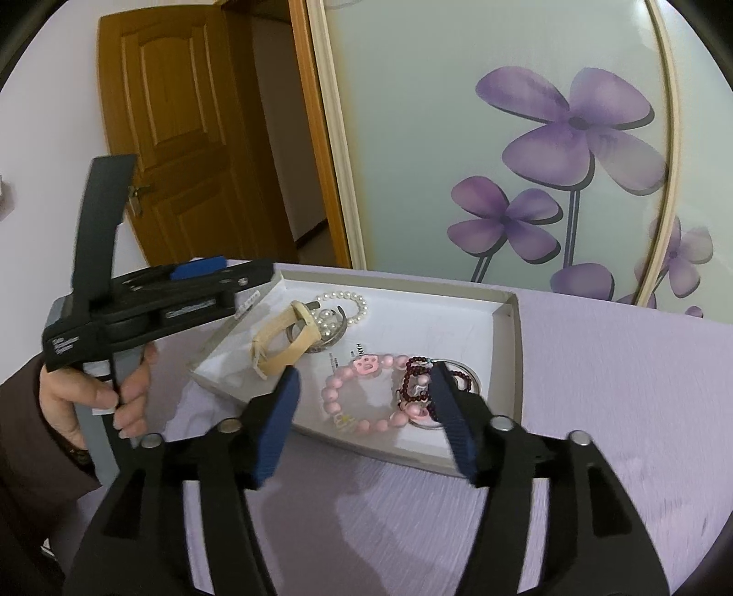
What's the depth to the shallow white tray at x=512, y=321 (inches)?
10.1 inches
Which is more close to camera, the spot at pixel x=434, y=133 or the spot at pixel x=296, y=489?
the spot at pixel x=296, y=489
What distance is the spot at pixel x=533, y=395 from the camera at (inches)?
7.7 inches
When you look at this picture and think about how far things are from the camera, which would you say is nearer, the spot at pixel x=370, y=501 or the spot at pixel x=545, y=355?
the spot at pixel x=370, y=501
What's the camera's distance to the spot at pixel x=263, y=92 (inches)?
57.5 inches
